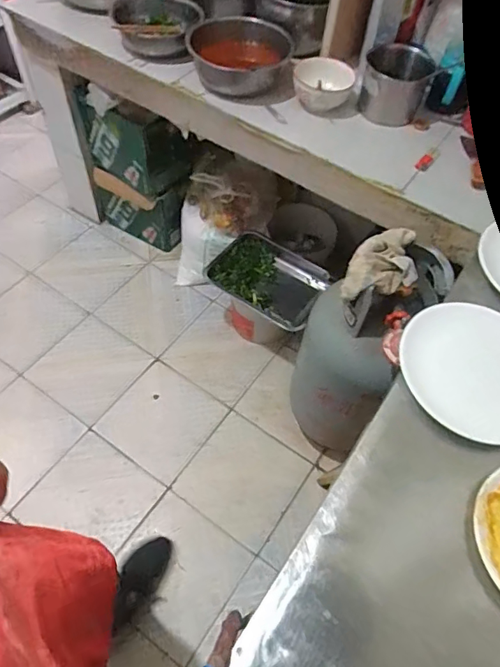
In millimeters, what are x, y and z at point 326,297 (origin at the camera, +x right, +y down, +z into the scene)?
(186, -87, 1167)

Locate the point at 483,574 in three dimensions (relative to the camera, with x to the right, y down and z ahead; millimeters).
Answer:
(271, 279, 560)

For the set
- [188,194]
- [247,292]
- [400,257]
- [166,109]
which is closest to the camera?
[400,257]

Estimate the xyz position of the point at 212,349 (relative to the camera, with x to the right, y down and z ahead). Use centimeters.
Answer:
(-12.4, 5.2, 160.8)

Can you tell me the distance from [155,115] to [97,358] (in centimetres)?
76.4

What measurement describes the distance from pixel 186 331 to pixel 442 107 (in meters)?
0.995

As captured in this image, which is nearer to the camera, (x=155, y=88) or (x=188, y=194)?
(x=155, y=88)

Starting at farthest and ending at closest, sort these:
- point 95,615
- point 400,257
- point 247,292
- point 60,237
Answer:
point 60,237 > point 247,292 > point 400,257 > point 95,615

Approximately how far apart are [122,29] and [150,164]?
1.380 feet

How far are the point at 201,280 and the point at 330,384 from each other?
0.779m

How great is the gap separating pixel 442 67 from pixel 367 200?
35.0 cm

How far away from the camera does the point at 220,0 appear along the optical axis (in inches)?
44.59

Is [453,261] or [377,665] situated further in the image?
[453,261]

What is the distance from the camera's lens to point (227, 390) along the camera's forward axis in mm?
1533

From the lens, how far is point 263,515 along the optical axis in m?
1.319

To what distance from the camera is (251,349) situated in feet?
5.247

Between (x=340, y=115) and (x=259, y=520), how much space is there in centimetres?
103.6

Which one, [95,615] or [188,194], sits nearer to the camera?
[95,615]

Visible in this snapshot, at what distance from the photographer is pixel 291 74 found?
1076 mm

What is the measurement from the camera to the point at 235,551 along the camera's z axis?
126.9cm

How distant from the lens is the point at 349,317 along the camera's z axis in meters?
0.992

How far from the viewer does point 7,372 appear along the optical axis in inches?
61.19

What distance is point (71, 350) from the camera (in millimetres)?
1592
